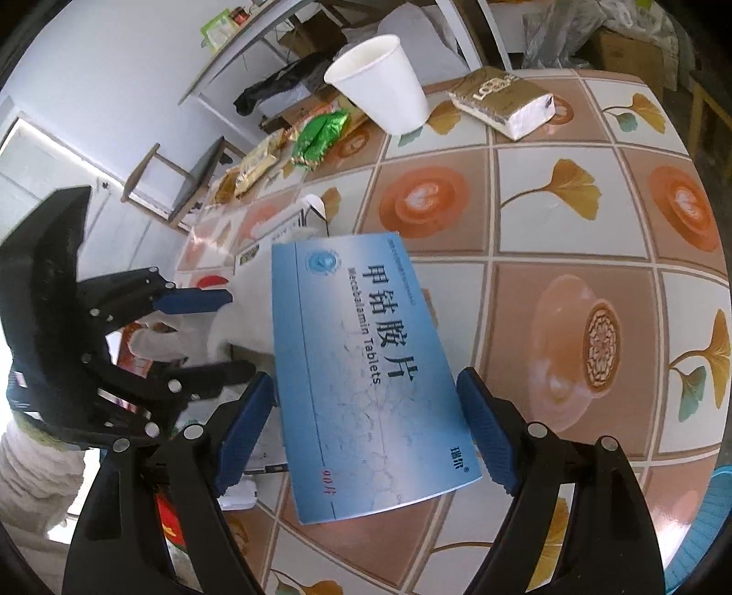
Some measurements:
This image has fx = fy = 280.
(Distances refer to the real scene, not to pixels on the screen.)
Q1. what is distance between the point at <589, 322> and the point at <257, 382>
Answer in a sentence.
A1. I get 15.1cm.

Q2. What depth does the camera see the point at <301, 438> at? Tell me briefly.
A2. Roughly 9.3cm from the viewpoint.

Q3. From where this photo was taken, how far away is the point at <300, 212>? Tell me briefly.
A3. Looks like 21.4cm.

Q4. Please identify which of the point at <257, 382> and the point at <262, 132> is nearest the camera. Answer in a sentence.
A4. That's the point at <257, 382>.

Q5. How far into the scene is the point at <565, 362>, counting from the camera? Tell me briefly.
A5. 10.2cm.

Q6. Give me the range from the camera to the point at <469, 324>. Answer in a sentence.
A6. The camera is 13.6cm from the point at <469, 324>.

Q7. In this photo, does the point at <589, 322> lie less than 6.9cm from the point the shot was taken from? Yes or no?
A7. no

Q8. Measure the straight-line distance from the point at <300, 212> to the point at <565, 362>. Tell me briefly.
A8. Best guess: 20.7cm.

